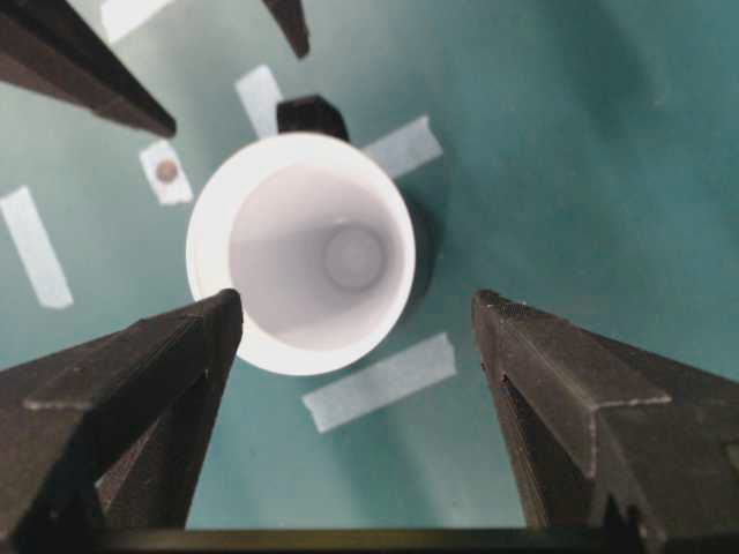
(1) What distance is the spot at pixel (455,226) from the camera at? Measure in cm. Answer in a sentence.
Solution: The spot at pixel (455,226) sits 31.8 centimetres from the camera.
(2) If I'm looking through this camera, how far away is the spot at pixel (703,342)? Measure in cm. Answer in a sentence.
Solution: The distance from the camera to the spot at pixel (703,342) is 30.0 centimetres.
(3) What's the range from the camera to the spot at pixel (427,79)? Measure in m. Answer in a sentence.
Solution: The depth of the spot at pixel (427,79) is 0.320 metres.
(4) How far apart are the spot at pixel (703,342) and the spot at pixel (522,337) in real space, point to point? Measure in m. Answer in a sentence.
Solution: From the spot at pixel (703,342) to the spot at pixel (522,337) it is 0.216 metres.
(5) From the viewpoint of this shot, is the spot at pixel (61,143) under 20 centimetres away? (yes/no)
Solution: No.
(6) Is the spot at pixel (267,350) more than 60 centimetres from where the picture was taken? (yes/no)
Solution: No.
